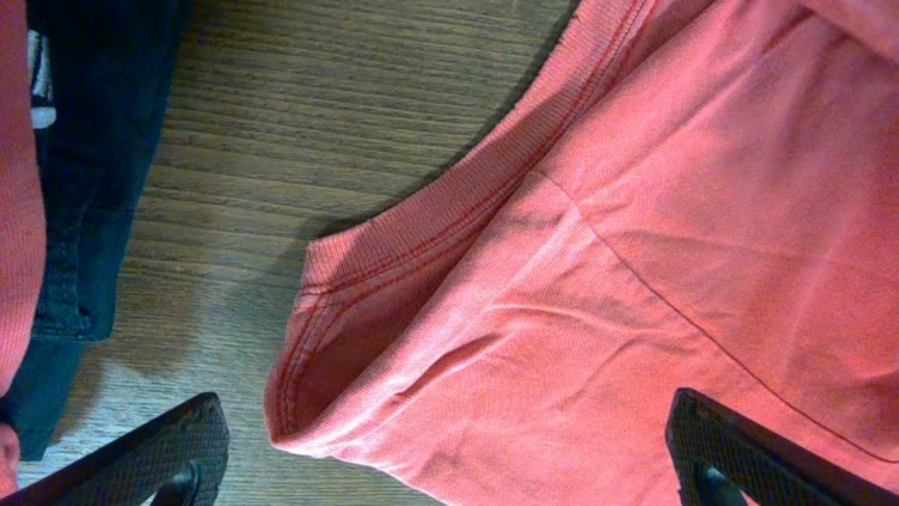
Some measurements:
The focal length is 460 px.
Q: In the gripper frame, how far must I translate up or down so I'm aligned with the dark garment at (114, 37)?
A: up 7.1 cm
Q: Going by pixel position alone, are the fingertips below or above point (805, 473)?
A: above
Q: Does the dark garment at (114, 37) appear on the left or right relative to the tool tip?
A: left
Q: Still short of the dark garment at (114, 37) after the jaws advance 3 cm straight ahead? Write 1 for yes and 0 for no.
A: 1
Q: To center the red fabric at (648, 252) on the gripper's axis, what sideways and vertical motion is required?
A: right 7.2 cm; up 0.1 cm
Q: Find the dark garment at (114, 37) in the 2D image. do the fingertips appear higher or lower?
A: lower
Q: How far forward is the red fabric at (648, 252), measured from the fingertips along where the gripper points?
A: 7.7 cm
